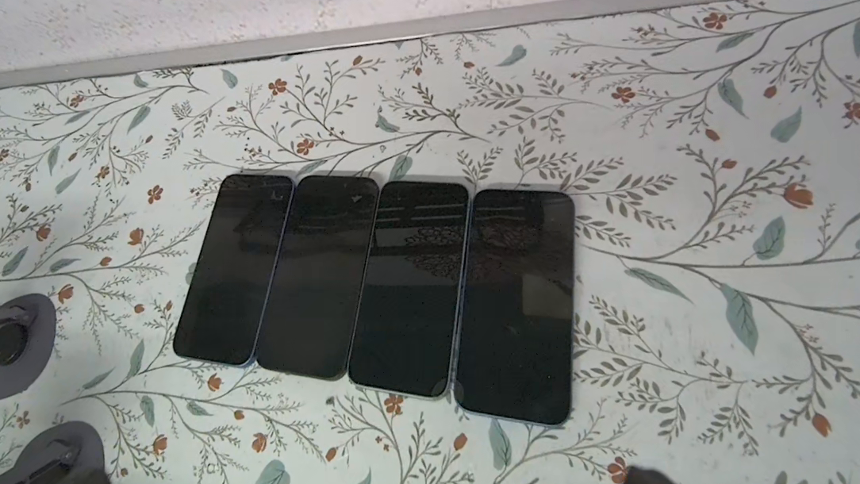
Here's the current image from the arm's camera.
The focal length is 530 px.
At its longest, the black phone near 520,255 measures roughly 14.4 cm.
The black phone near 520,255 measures 7.0 cm across.
